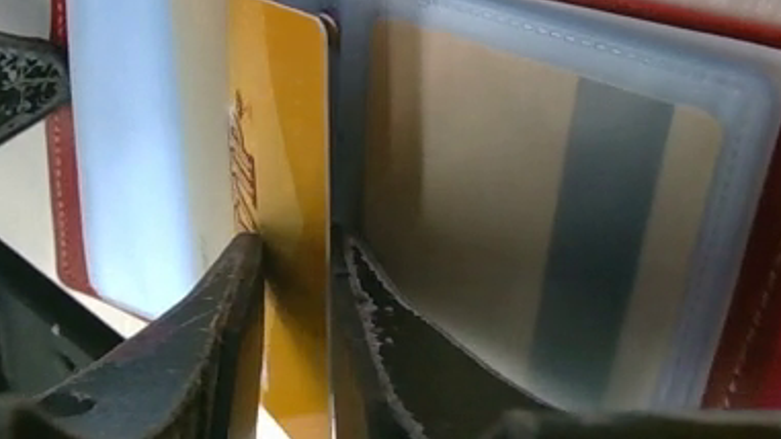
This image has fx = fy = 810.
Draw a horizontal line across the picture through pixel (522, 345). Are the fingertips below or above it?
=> above
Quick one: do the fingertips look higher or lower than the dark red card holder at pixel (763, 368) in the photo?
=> higher
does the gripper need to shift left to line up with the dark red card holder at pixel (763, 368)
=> nope
